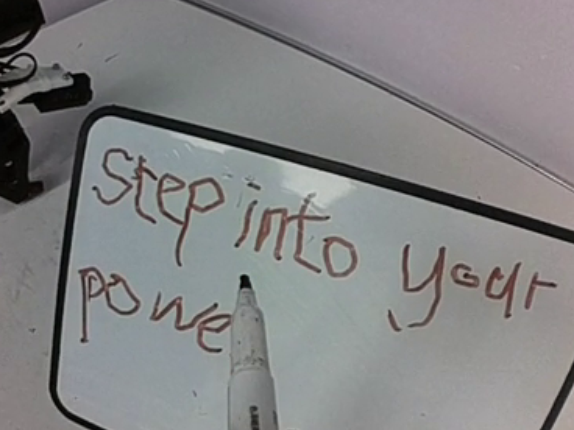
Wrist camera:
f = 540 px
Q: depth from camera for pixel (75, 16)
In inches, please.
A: 28.8 in
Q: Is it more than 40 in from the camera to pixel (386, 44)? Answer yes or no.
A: no
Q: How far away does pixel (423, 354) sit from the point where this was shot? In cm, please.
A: 26.5 cm
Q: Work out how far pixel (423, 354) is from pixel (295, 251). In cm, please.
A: 8.6 cm
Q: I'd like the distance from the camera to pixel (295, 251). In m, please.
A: 0.268 m
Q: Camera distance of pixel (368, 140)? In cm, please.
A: 59.1 cm
